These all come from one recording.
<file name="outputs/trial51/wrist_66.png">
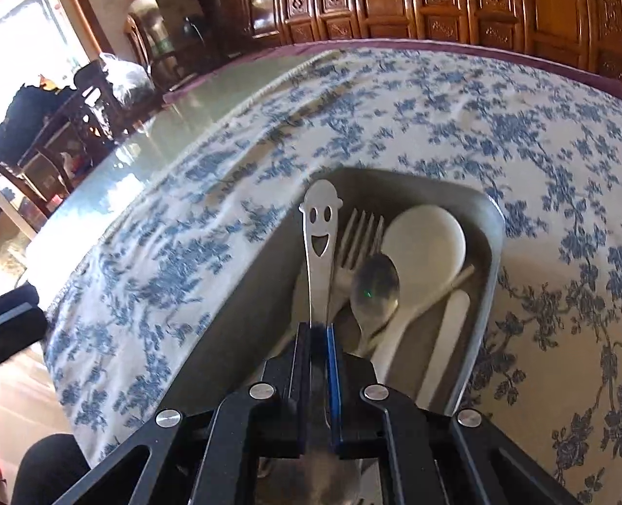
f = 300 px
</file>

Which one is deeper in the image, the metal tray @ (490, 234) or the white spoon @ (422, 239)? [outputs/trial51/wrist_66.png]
The white spoon
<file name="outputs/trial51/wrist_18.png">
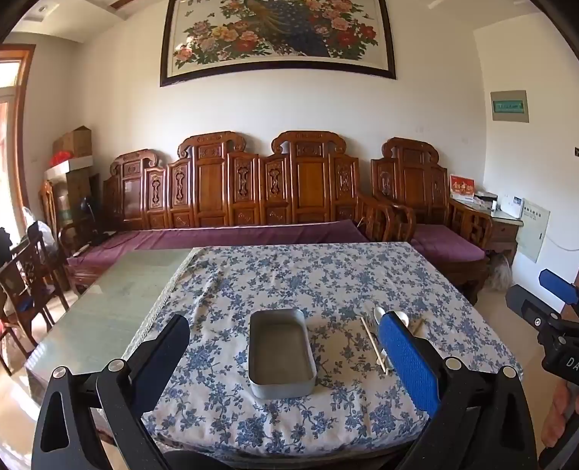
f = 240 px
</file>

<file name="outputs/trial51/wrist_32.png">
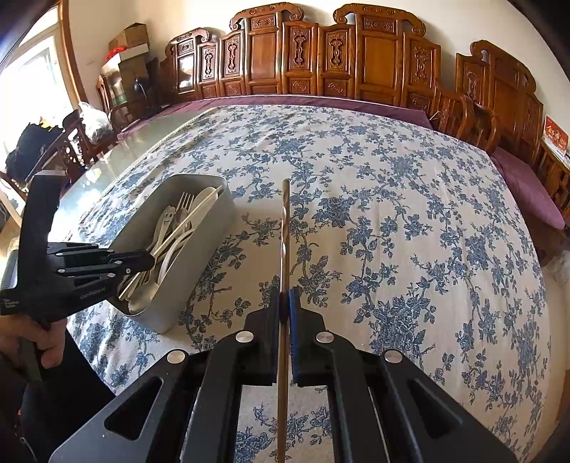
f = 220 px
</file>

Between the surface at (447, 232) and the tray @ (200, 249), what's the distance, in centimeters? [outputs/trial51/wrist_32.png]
33.3 cm
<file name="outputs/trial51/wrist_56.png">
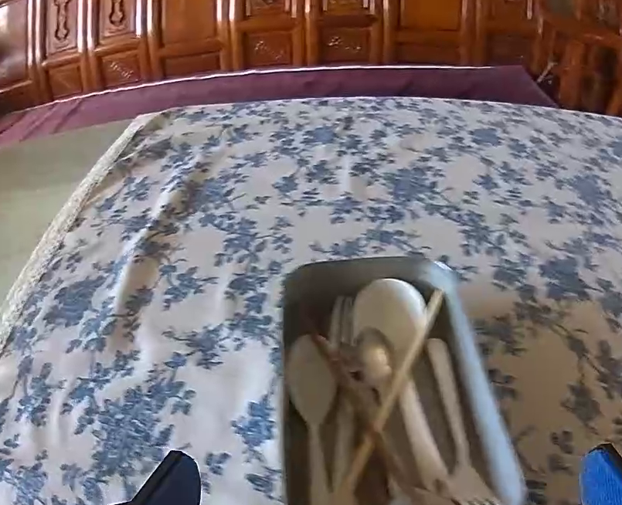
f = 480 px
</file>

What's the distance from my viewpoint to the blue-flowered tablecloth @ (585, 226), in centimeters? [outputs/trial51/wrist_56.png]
45.9 cm
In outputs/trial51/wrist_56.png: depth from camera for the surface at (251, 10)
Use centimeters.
128.0 cm
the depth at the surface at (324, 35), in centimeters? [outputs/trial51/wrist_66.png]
116.7 cm
